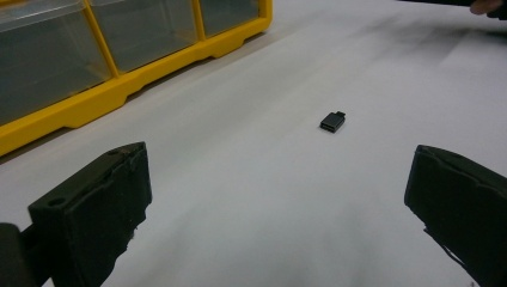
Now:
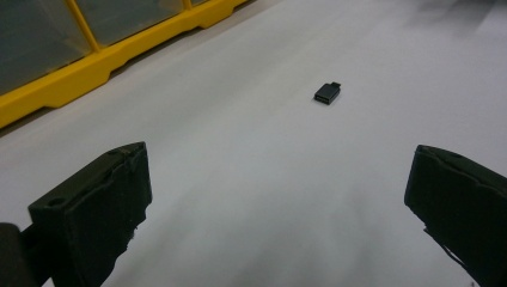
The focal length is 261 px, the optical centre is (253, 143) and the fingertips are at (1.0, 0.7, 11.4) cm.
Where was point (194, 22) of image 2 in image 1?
[207, 52]
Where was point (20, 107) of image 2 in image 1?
[43, 126]
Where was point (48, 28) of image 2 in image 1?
[74, 55]
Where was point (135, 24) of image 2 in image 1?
[153, 53]
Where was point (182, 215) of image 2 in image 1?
[183, 233]
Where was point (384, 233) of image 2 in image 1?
[382, 252]
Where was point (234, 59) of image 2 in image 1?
[244, 87]
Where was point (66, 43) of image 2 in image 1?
[88, 69]
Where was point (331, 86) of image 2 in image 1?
[336, 115]
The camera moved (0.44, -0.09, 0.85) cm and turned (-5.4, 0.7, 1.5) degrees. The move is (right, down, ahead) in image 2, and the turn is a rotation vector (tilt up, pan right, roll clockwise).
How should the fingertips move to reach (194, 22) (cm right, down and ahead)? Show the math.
Same point in image 1: (207, 52)
Lens distortion: small
Corrected for the turn = (207, 52) rotated by (5.4, -0.7, -1.5) degrees = (199, 24)
Shift in x = 199 - 194 = 5 px, too small to triangulate
Estimated depth ~ 31.4 cm
Right of the camera ~ -7.2 cm
Down from the camera ~ -14.8 cm
Offset = (right, down, depth) - fingertips = (-7.2, -14.8, 31.4) - (1.0, 0.7, 11.4) = (-8.2, -15.5, 20.0) cm
Would closing now pinch that exact spot? no
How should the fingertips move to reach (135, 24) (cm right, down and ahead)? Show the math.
Same point in image 1: (153, 53)
Lens distortion: small
Corrected for the turn = (153, 53) rotated by (5.4, -0.7, -1.5) degrees = (143, 27)
Shift in x = 143 - 135 = 8 px, too small to triangulate
Estimated depth ~ 27.3 cm
Right of the camera ~ -12.5 cm
Down from the camera ~ -12.6 cm
Offset = (right, down, depth) - fingertips = (-12.5, -12.6, 27.3) - (1.0, 0.7, 11.4) = (-13.5, -13.3, 15.9) cm
Would closing now pinch that exact spot? no
